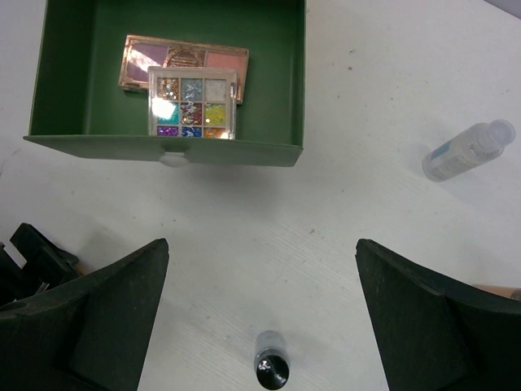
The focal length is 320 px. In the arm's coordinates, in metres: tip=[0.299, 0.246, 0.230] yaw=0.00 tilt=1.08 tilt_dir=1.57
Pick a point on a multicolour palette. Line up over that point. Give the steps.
Multicolour palette: pixel (192, 101)
Spot straight below the gripper: (261, 264)
Error right in the picture ≈ -0.055 m
Error up in the picture ≈ 0.123 m
Picture right, in the arm's axes = (cos(yaw), sin(yaw)) = (cos(0.00), sin(0.00)) = (1.000, 0.000)
Picture up, in the arm's axes = (-sin(yaw), cos(yaw)) = (0.000, 1.000)
Move = error right × picture right + error up × picture up = -0.055 × (1.000, 0.000) + 0.123 × (0.000, 1.000) = (-0.055, 0.123) m
New position = tip + move = (0.299, 0.246) + (-0.055, 0.123) = (0.244, 0.369) m
Length of the move = √((-0.055)² + 0.123²) = 0.135 m
Lined up to begin with (within 0.02 m)? 0.135 ≥ 0.02, so no
